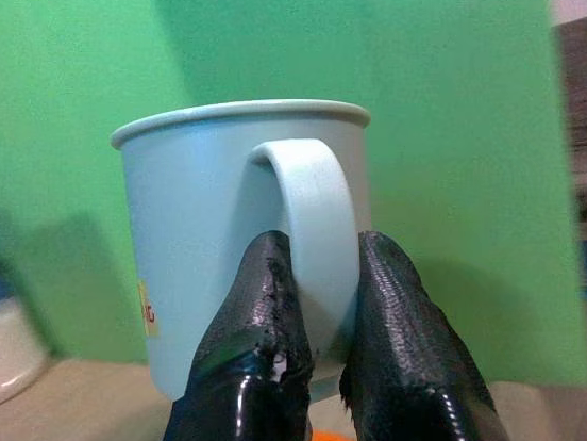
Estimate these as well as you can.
Query: hey which is further back, the surface at x=203, y=248 or the surface at x=497, y=148
Result: the surface at x=497, y=148
Query: I'm checking: the surface at x=174, y=342 further than 7 cm from the camera? Answer yes or no.
Result: yes
Query: How far is the surface at x=203, y=248 to the surface at x=408, y=13?
Result: 19.0 cm
Query: Estimate depth: the surface at x=408, y=13.
Result: 23.4 cm
Query: Which one is farther, camera-wise: the surface at x=193, y=266 or the surface at x=128, y=438?
Result: the surface at x=128, y=438
Query: At what distance from the camera does the surface at x=69, y=229 appear?
Result: 43.9 cm
Query: Please give distance of the surface at x=497, y=148 from the surface at x=128, y=438.
Result: 36.6 cm
